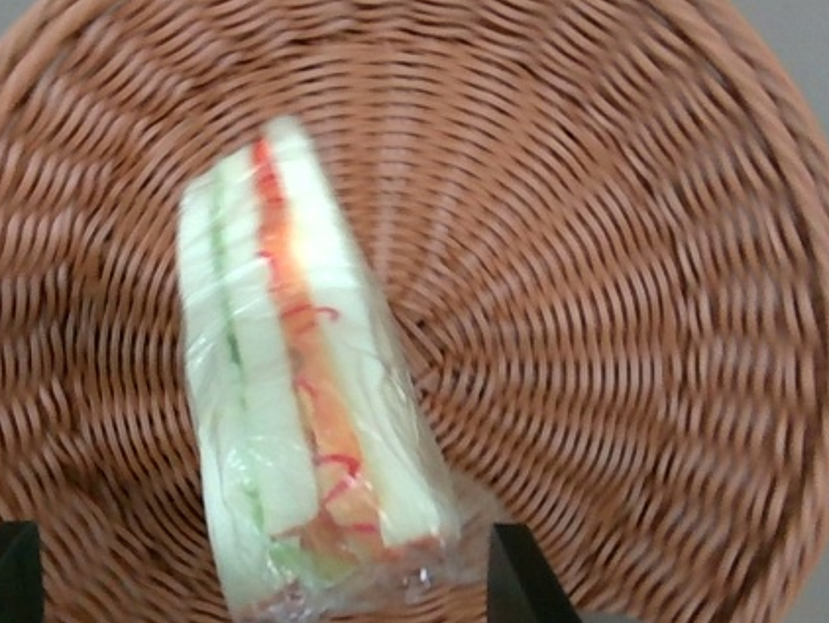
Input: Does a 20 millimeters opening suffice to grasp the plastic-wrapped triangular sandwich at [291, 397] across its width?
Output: no
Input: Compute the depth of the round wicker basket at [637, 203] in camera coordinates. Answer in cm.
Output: 25.7 centimeters
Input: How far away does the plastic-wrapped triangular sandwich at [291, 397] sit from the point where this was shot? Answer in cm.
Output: 17.3 centimeters
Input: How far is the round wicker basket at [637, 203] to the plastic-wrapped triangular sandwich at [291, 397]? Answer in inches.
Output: 5.9 inches
